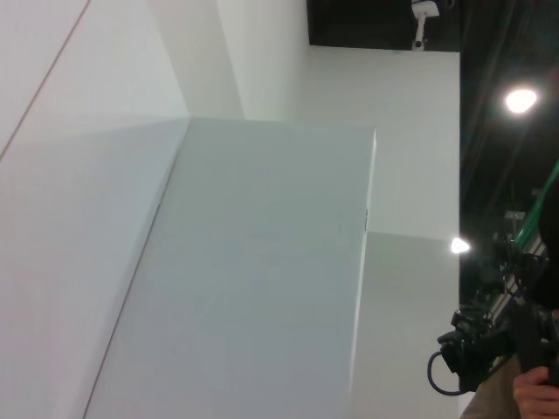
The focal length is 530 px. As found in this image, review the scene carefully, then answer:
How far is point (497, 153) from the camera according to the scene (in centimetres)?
408.0

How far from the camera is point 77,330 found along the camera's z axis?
2.547 ft

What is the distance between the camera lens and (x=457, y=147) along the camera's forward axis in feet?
7.381

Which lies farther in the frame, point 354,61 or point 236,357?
point 354,61

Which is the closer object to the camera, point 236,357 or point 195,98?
point 236,357

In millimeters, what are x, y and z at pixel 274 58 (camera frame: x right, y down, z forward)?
(3, -560, 1950)

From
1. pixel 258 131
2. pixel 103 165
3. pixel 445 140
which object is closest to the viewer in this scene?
pixel 103 165

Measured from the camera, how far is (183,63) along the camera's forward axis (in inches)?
43.77

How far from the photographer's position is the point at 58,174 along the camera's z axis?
696 mm

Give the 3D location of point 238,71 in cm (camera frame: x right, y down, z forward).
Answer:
(-10.0, -40.3, 152.3)

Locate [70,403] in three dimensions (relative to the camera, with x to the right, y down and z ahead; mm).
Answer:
(-294, 278, 777)

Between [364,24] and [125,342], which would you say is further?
[364,24]

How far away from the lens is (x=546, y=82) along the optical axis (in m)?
3.479

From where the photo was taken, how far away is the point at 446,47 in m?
2.552

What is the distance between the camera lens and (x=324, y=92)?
98.43 inches

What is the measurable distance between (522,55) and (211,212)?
10.114 feet

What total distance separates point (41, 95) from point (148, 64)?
0.308 metres

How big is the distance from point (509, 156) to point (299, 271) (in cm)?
363.8

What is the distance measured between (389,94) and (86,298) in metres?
1.960

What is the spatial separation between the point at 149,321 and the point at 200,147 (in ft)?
1.239

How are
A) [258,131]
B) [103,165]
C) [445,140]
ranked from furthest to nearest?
[445,140], [258,131], [103,165]

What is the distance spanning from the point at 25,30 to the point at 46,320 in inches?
14.19

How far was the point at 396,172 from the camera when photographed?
87.00 inches
